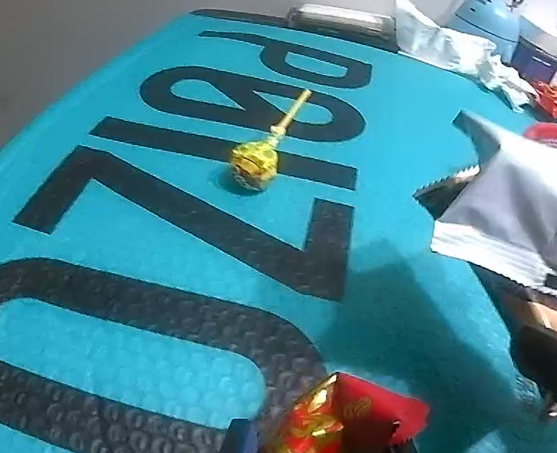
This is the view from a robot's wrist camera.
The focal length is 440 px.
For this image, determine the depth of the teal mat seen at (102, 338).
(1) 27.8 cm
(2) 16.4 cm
2
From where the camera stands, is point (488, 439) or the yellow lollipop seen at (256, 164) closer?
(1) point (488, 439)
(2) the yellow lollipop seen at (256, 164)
1
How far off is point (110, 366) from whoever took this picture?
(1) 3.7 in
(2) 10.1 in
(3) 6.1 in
3
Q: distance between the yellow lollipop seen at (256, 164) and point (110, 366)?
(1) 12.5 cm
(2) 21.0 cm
1
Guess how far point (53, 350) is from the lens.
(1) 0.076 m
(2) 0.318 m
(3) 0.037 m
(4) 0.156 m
4
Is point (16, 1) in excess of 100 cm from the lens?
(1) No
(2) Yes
1
